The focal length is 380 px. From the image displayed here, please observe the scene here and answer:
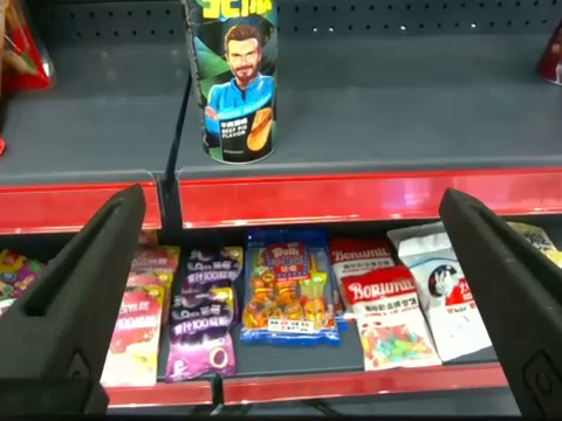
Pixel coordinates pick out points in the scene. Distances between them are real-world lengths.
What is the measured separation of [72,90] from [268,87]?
25.8cm

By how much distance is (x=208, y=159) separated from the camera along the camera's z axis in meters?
0.31

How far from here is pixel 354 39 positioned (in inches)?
20.19

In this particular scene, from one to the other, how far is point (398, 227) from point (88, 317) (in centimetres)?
73.7

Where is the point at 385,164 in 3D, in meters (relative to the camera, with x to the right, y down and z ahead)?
(0.083, -0.036, 0.307)

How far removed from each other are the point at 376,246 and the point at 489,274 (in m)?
0.66

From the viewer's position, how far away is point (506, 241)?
103 millimetres

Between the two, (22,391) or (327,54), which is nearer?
(22,391)

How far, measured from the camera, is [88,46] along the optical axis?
498 mm

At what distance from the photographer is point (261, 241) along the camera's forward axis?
0.72 m

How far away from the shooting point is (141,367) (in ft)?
1.87

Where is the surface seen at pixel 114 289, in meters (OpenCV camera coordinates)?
(-0.043, 0.021, 0.097)

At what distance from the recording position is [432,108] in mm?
381

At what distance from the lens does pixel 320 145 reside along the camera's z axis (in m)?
0.33

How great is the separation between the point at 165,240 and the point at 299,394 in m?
0.37

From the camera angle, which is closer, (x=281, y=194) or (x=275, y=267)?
(x=281, y=194)

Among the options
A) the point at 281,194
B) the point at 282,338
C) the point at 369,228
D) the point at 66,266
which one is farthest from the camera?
the point at 369,228

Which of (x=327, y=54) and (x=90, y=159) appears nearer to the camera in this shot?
(x=90, y=159)

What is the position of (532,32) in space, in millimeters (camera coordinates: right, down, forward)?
(341, -243, 535)

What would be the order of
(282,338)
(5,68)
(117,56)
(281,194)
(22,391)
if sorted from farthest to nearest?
(282,338) → (117,56) → (5,68) → (281,194) → (22,391)

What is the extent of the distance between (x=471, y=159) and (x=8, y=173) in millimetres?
373

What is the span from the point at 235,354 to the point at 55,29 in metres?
0.53

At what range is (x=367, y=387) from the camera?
0.61 metres
